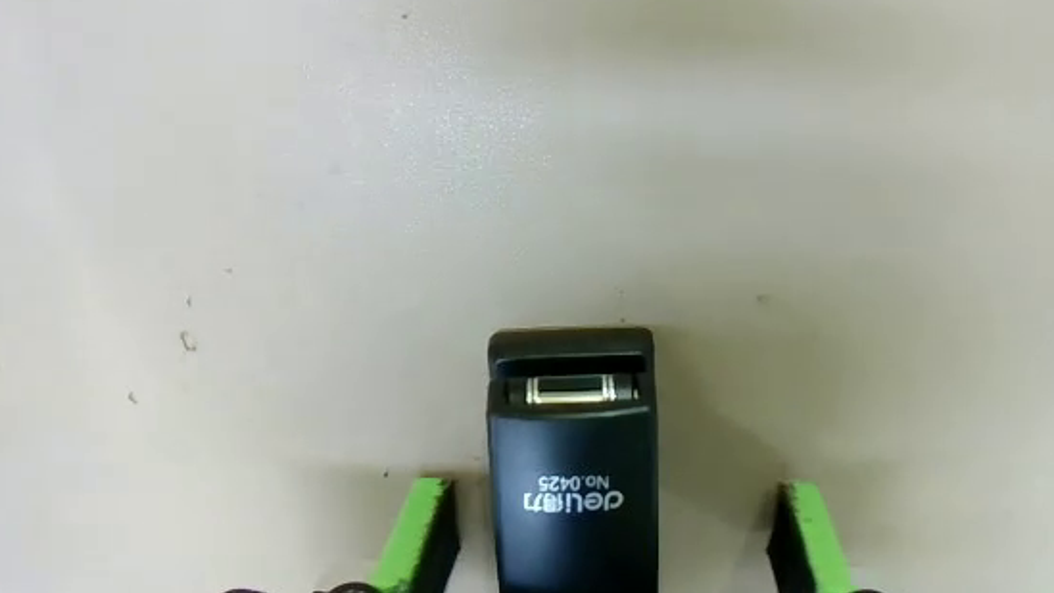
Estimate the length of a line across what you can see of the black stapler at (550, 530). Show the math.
Actual span ≈ 2.8 cm
Edge pixels: (492, 530), (657, 530)
Apparent span = 657 - 492 = 165 px
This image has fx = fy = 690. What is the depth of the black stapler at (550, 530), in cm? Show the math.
Depth = focal length · actual span / apparent span = 690 · 2.8 / 165 = 11.7 cm
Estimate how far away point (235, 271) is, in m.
0.14
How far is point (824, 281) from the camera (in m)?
0.14
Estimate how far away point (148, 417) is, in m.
0.15
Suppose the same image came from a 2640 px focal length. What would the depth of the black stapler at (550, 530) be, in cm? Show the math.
Depth = focal length · actual span / apparent span = 2640 · 2.8 / 165 = 44.8 cm
